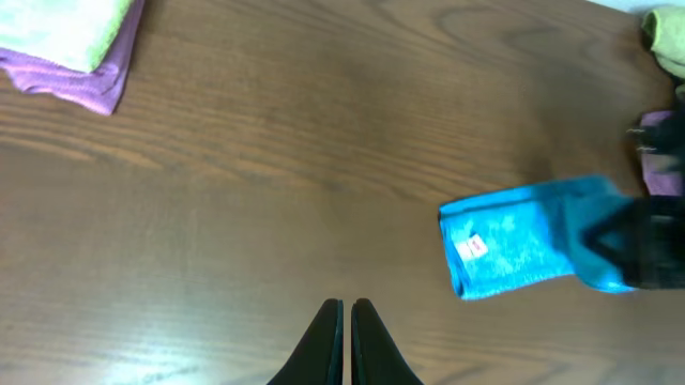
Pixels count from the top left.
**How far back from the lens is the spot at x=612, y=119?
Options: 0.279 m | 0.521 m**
0.521 m

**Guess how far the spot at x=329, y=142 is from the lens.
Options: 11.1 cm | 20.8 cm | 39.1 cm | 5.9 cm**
39.1 cm

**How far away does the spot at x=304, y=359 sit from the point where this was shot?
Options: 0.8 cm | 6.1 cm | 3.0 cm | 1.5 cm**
6.1 cm

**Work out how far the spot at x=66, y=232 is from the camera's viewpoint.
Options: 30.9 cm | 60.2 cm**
30.9 cm

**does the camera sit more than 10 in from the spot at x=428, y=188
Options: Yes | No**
Yes

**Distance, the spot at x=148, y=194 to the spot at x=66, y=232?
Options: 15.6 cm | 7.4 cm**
7.4 cm

